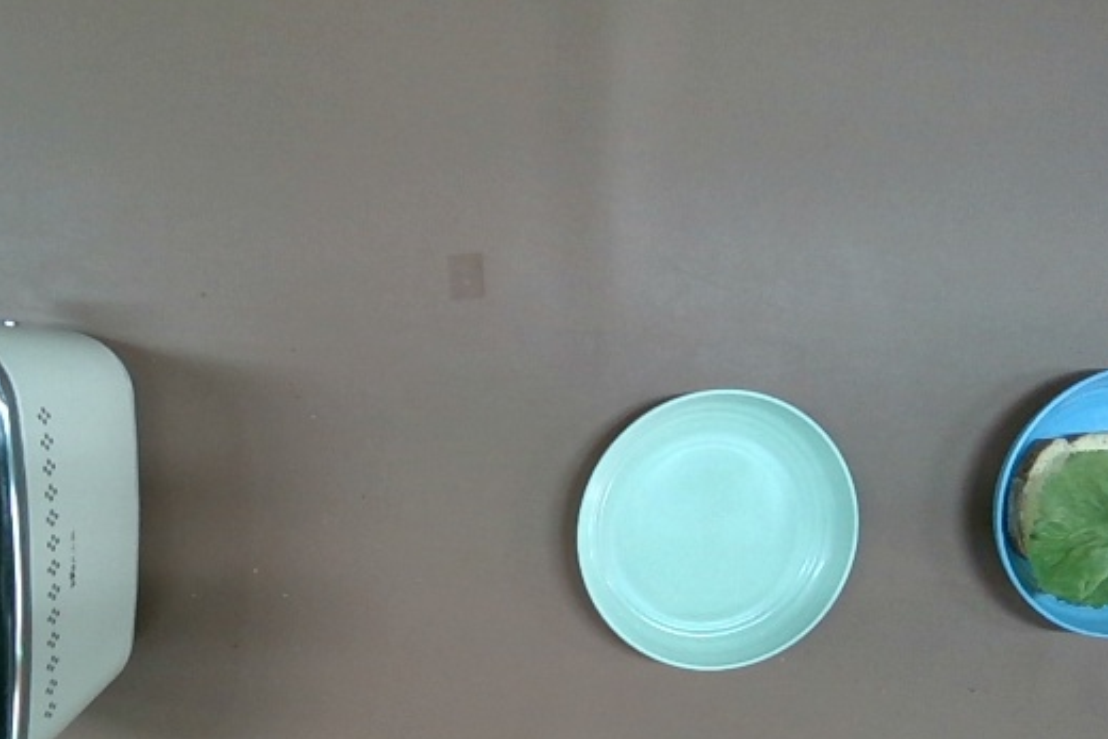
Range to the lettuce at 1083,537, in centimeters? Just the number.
57.3
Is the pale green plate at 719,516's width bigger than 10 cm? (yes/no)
yes
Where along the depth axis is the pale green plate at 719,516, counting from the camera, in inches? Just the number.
23.1
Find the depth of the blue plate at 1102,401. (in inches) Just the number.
23.1
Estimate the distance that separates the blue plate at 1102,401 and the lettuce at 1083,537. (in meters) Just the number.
0.101
